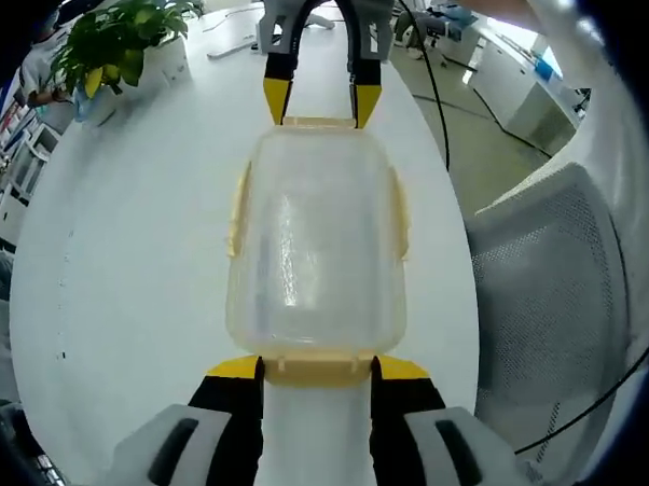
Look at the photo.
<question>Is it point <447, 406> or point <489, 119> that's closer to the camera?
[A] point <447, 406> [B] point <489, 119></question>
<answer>A</answer>
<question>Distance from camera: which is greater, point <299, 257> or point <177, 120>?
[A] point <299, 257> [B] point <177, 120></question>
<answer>B</answer>
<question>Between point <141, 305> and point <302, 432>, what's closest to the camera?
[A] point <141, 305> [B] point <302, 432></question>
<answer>B</answer>
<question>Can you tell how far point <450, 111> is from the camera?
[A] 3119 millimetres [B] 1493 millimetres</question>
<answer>B</answer>
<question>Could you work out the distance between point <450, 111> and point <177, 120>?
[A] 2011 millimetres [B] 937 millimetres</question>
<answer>A</answer>
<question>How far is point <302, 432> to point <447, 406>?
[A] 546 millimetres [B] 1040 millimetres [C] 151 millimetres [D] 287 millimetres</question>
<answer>C</answer>
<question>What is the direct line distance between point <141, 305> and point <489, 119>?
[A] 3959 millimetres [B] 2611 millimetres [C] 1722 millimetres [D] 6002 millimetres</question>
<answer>B</answer>
